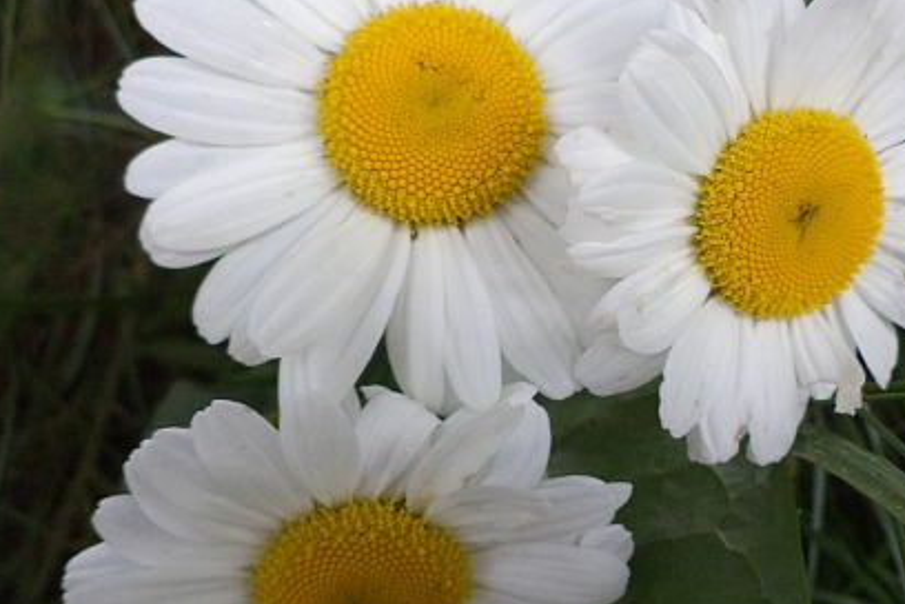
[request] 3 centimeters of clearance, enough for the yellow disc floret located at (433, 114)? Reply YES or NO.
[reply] YES.
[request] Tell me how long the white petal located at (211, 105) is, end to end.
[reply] 1.6 centimeters.
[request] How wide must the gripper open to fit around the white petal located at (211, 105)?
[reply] 0.6 centimeters.
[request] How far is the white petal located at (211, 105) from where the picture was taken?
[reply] 15.6 centimeters.
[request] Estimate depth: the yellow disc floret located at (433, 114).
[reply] 15.5 centimeters.
